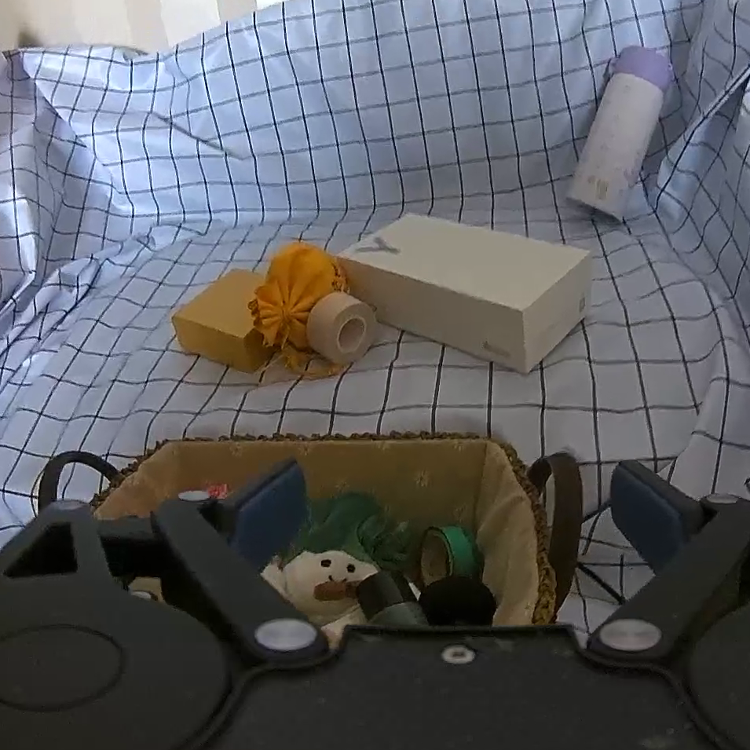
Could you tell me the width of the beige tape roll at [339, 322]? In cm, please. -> 5.1 cm
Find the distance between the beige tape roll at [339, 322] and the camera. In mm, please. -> 407 mm
